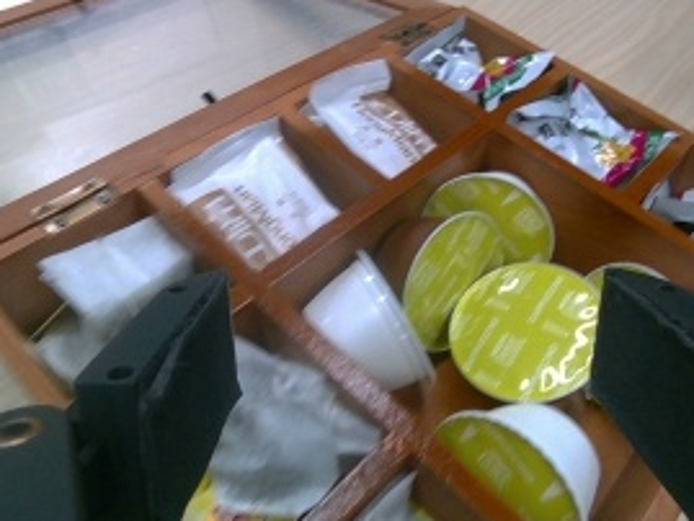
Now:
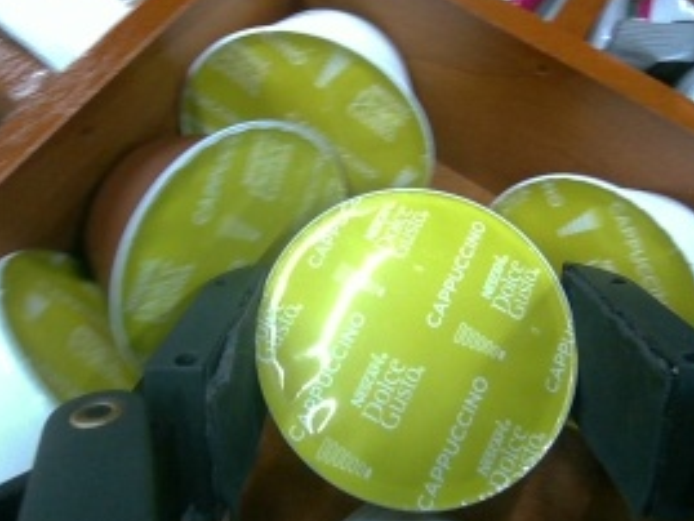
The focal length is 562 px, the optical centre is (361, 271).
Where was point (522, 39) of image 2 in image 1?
[605, 199]
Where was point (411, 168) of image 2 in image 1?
[540, 254]
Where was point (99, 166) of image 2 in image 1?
[393, 223]
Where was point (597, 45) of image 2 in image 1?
[644, 207]
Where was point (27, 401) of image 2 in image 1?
[378, 301]
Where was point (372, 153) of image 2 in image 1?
[521, 242]
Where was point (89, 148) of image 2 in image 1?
[394, 213]
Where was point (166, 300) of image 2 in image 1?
[425, 283]
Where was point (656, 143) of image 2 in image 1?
[674, 259]
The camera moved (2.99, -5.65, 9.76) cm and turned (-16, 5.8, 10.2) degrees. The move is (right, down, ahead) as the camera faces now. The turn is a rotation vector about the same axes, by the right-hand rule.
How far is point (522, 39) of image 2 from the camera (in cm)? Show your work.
Same point in image 1: (605, 199)
Lens distortion: small
With the camera's turn undone = (605, 199) rotated by (16, -5.8, -10.2) degrees = (527, -5)
Shift in y = -5 - 39 = -44 px
Pixels from centre = -5 - 271 = -276 px
Depth = (focal length * move down - pixels from centre * move ahead) / shift = (562 * (-5.65) - (-276) * 9.76) / (-44) = (-3175.3 - (-2693.76)) / (-44) = -481.54 / (-44) = 10.9 cm
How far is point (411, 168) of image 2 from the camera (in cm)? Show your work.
Same point in image 1: (540, 254)
Lens distortion: small
With the camera's turn undone = (540, 254) rotated by (16, -5.8, -10.2) degrees = (467, 67)
Shift in y = 67 - 168 = -101 px
Pixels from centre = 67 - 271 = -204 px
Depth = (focal length * move down - pixels from centre * move ahead) / shift = (562 * (-5.65) - (-204) * 9.76) / (-101) = (-3175.3 - (-1991.04)) / (-101) = -1184.26 / (-101) = 11.7 cm
